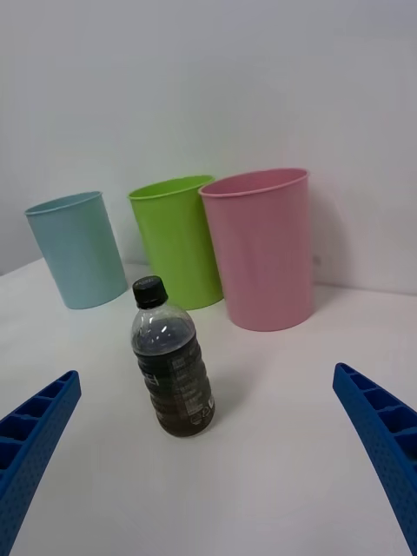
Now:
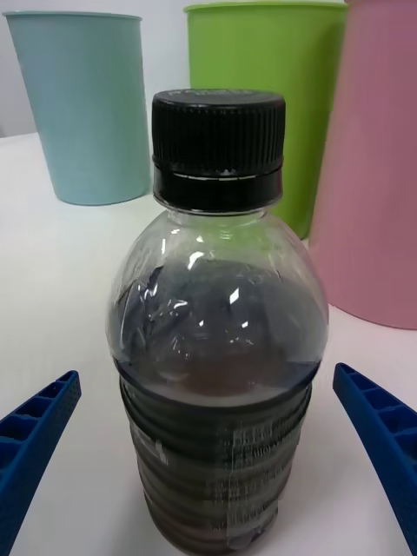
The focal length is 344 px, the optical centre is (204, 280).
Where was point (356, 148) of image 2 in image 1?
[222, 251]
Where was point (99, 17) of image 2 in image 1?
[80, 203]
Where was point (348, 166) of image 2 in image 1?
[222, 259]
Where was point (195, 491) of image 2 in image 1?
[169, 392]
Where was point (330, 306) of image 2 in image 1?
[241, 329]
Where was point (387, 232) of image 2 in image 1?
[249, 285]
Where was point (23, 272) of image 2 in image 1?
[66, 356]
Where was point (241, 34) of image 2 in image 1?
[158, 207]
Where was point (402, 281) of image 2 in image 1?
[265, 306]
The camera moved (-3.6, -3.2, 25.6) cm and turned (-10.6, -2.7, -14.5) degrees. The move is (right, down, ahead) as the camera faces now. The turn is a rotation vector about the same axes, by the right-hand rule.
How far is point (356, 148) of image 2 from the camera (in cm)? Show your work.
In image 1: (222, 251)
Lens distortion: small
Without the rotation = (222, 251) rotated by (10.6, 2.7, 14.5) degrees = (254, 193)
Shift in x = 254 - 356 = -102 px
Pixels from centre = 254 - 204 = 50 px
Depth = (focal length * move right - pixels from centre * move ahead) / shift = (344 * (-3.6) - 50 * 25.6) / (-102) = (-1238.4 - 1280) / (-102) = -2518.4 / (-102) = 24.7 cm
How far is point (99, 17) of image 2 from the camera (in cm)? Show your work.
In image 1: (80, 203)
Lens distortion: too large to triangulate
Depth: about 37.2 cm
